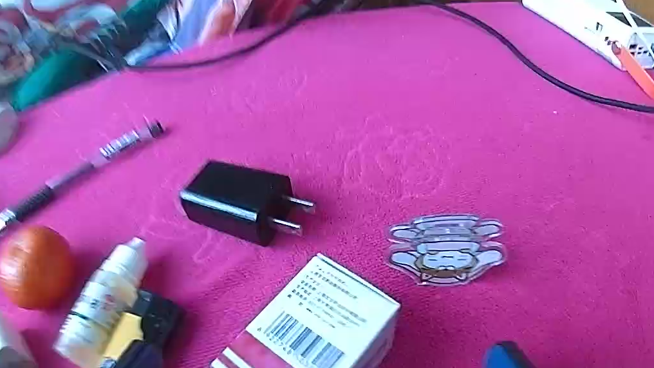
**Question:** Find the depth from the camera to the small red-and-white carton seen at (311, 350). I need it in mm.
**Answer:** The small red-and-white carton seen at (311, 350) sits about 106 millimetres away.

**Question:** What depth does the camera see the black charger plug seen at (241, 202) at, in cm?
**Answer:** Looks like 16.1 centimetres.

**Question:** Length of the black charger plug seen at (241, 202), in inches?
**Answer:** Best guess, 1.9 inches.

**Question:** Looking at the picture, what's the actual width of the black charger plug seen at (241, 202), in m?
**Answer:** About 0.031 metres.

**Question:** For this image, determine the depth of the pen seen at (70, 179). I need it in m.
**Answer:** 0.208 metres.

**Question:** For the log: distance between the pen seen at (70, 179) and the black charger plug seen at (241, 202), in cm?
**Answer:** About 13.1 centimetres.

